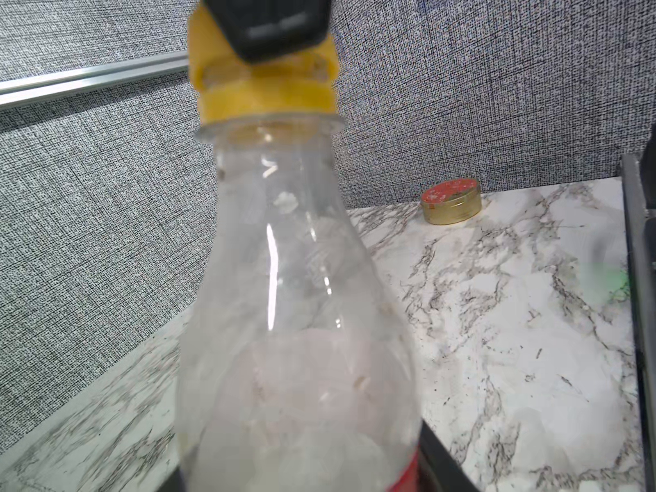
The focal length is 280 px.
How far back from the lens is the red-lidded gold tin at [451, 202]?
0.469 metres
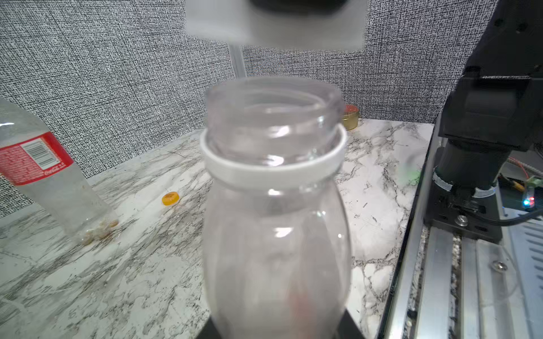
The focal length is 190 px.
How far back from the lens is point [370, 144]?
0.436 metres
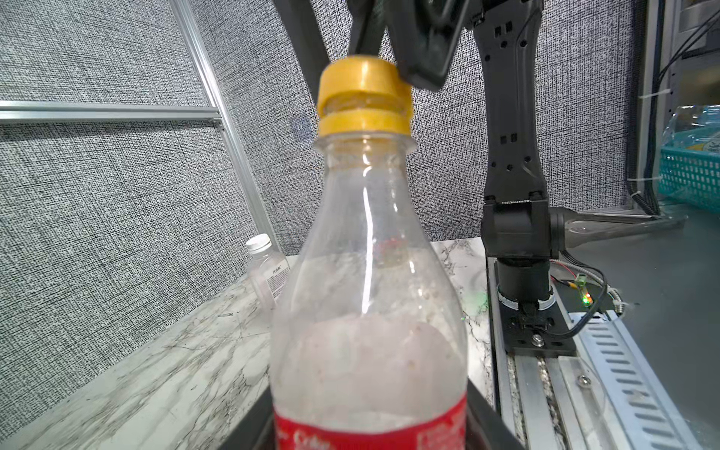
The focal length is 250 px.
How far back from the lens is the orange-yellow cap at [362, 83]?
0.064 metres
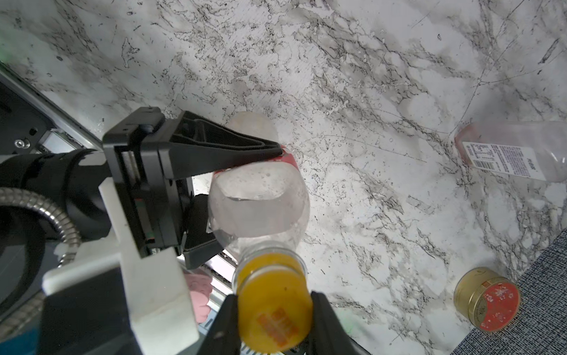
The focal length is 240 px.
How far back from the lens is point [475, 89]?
0.373 metres
